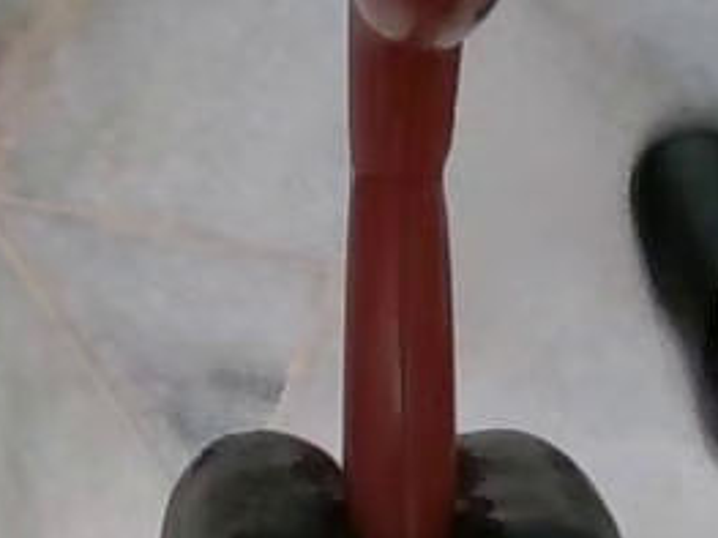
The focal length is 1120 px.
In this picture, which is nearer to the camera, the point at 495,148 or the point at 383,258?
the point at 383,258

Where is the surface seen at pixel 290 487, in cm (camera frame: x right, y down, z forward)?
(-0.5, 1.5, 7.8)

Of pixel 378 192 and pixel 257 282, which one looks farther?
pixel 257 282

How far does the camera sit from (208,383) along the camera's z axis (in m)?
0.639

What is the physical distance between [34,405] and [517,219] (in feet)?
0.990

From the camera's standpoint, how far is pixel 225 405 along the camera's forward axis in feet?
2.096

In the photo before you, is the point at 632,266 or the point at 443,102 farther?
the point at 632,266

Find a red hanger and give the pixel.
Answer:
(405, 167)

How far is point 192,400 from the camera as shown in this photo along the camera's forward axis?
64.1cm

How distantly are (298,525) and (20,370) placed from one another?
2.017ft

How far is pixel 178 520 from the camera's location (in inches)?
3.29

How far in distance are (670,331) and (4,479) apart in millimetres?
396

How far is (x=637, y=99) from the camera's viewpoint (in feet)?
1.941

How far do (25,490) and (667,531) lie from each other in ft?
1.237

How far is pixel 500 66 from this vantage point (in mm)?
595

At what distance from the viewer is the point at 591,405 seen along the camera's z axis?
616 mm

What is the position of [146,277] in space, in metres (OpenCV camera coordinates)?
(-0.122, 0.005, 0.635)

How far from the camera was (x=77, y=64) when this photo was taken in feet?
2.020
